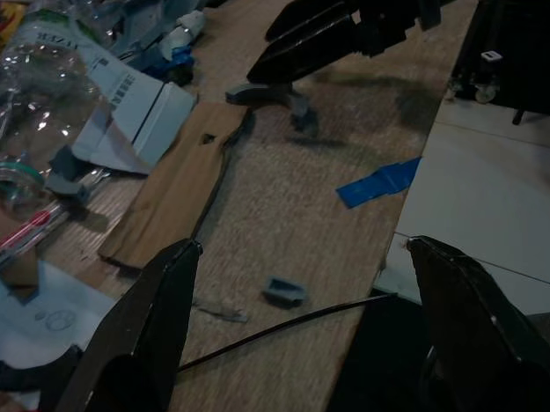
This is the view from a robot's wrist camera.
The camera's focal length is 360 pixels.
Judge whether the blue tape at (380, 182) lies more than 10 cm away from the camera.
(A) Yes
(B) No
A
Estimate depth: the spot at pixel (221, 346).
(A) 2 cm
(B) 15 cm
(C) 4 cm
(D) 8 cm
B
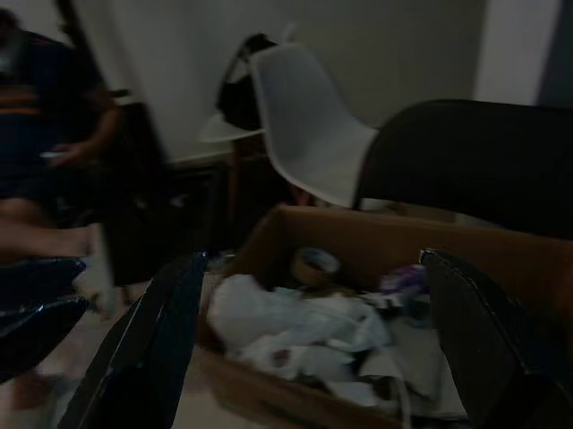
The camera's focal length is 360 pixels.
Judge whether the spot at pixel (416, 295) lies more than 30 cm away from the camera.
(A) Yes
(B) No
A
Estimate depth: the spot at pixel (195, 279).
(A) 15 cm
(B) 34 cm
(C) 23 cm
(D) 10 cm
D
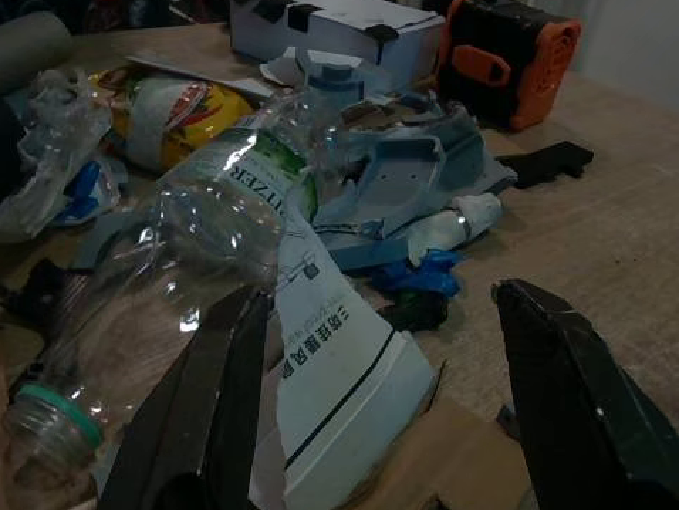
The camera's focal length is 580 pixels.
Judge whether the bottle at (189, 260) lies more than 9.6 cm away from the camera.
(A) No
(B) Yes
B
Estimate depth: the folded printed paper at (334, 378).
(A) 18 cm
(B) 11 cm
A
